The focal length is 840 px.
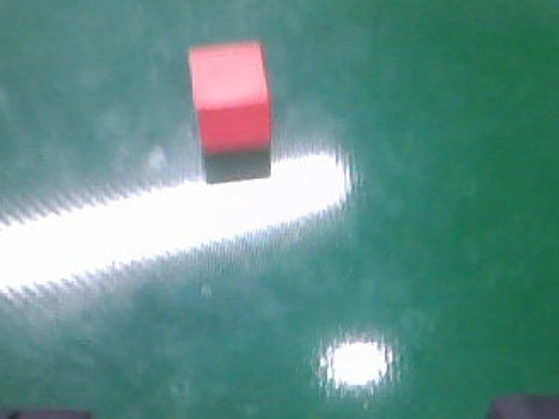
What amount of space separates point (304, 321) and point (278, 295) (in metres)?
0.017

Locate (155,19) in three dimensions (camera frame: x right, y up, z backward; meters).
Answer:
(-0.069, 0.106, -0.475)

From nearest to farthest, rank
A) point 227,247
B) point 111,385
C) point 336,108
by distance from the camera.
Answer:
point 111,385 → point 227,247 → point 336,108

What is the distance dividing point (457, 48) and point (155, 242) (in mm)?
197

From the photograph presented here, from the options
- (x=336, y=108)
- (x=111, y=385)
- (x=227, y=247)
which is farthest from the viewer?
(x=336, y=108)

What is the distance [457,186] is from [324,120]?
0.251ft

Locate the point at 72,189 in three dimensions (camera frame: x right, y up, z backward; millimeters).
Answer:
(-100, 9, -408)

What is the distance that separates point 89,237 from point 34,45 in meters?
0.133

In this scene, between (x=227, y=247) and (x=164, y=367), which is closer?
(x=164, y=367)

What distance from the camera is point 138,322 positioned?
365 millimetres

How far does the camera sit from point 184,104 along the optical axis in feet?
1.439

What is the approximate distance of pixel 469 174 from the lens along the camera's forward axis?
0.407 meters

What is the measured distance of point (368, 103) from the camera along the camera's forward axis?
1.435 ft

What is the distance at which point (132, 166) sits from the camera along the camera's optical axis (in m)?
0.416

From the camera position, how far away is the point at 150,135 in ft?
1.402

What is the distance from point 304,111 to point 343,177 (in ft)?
0.156

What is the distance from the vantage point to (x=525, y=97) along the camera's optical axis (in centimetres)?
43.5

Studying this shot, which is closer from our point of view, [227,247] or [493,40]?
[227,247]

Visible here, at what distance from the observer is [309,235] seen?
390mm

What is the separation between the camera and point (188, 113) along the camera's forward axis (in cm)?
43.5

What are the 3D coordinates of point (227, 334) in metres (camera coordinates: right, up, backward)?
(-0.022, -0.054, -0.361)

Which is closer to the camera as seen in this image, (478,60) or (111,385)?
(111,385)

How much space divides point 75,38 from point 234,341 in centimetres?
20.6
